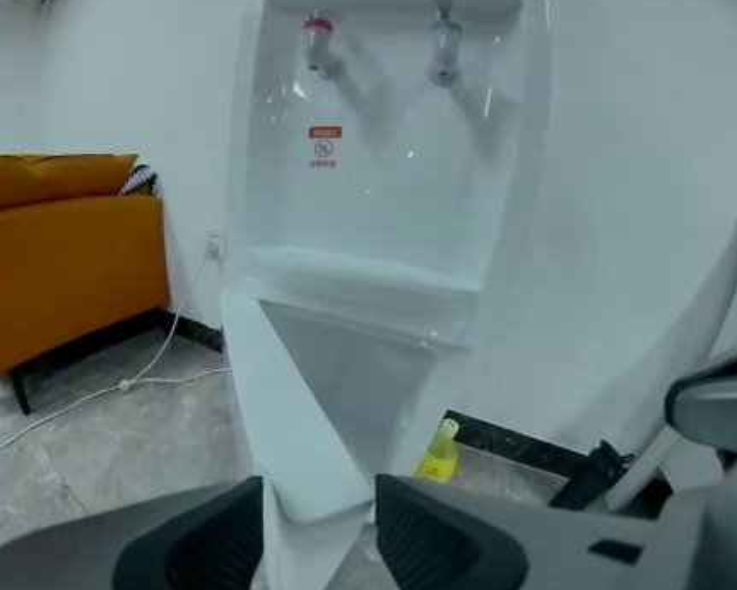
What is the direct line distance between point (x=103, y=467) and point (x=443, y=134), in cm? -> 79.1 cm
What is the direct line distance between point (x=149, y=240) and point (x=178, y=397), in cm? -> 53.7 cm
What is the direct line distance between point (x=101, y=175) and point (x=279, y=165), in cm? -> 72.3 cm
Could you figure out which of point (x=175, y=431) and point (x=178, y=397) is farther away? -> Point (x=178, y=397)
Depth of point (x=149, y=240) from the viewer, in cm? -> 67.2 cm
